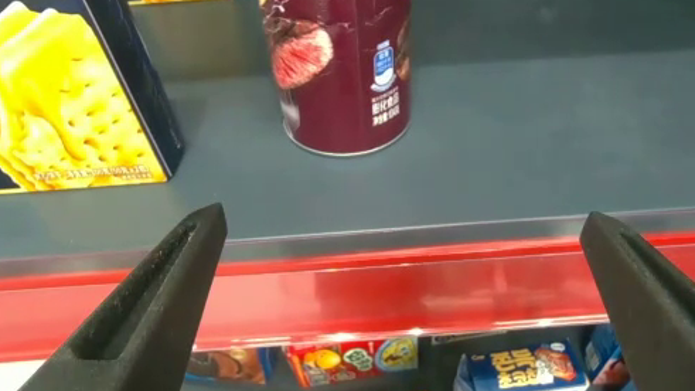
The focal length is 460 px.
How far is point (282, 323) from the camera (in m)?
0.21
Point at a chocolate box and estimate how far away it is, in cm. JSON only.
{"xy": [41, 102], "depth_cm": 19.3}
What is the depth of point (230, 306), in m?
0.21
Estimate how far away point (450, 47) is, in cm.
28.5
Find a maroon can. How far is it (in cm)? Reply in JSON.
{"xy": [336, 30], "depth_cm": 18.6}
